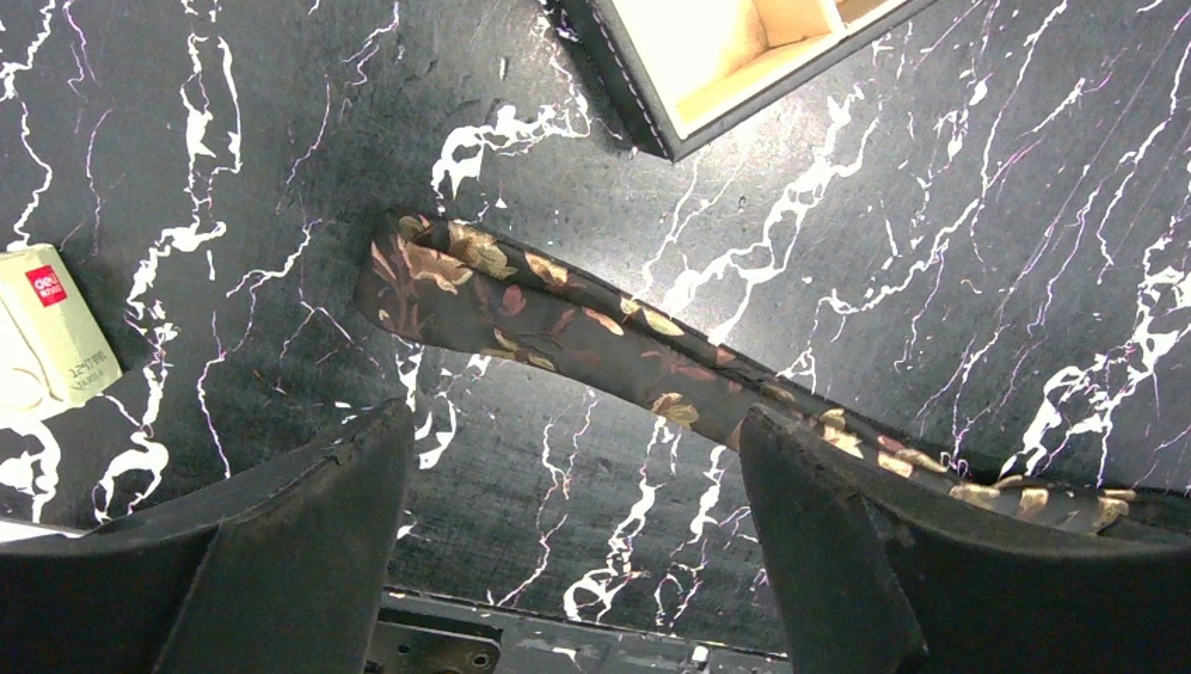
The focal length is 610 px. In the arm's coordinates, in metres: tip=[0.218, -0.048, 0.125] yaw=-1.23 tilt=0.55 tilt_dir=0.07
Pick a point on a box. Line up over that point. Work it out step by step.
Box: pixel (701, 59)
Going straight down, the gripper lands at: (538, 300)
Gap right in the image ~ 0.064 m
Gap up in the image ~ 0.090 m
Image right, in the arm's axes = (cos(yaw), sin(yaw)) = (cos(-1.23), sin(-1.23)) = (0.334, -0.942)
Image up, in the arm's axes = (-sin(yaw), cos(yaw)) = (0.942, 0.334)
Move = gap right * image right + gap up * image up = 0.064 * (0.334, -0.942) + 0.090 * (0.942, 0.334) = (0.106, -0.030) m
Goal = tip + move = (0.218, -0.048) + (0.106, -0.030) = (0.324, -0.078) m
Length of the move = sqrt(0.106**2 + (-0.030)**2) = 0.110 m
Already lined up (within 0.02 m)? 0.110 >= 0.02, so no
